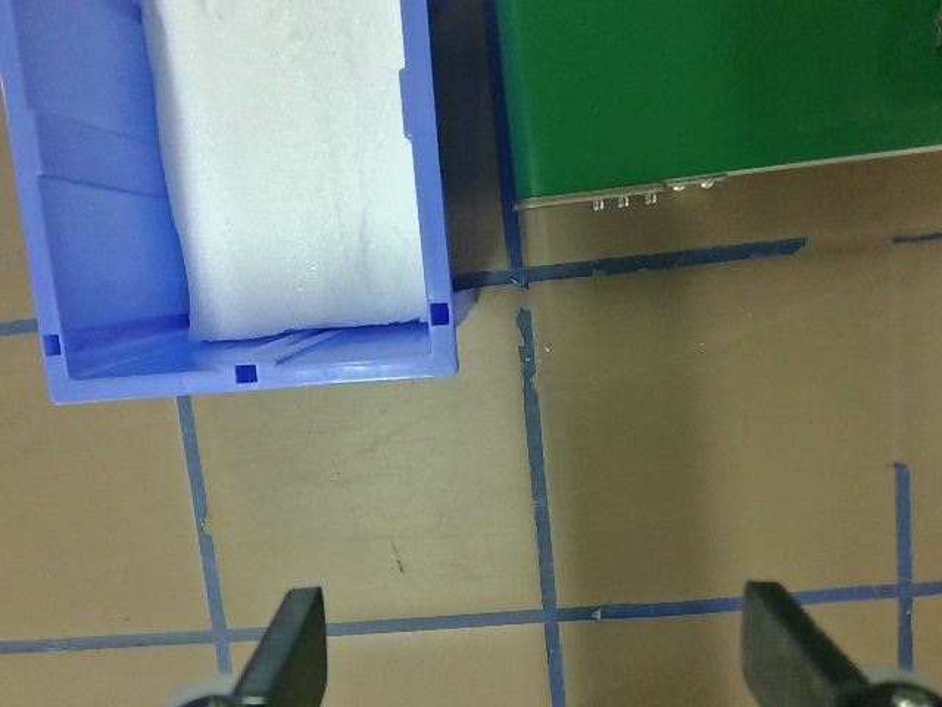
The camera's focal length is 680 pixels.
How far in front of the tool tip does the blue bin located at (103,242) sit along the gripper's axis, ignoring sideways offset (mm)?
~214 millimeters
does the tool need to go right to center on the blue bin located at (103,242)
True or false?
False
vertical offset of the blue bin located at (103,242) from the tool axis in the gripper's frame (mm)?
Up by 95 millimeters
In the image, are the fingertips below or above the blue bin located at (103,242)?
Below
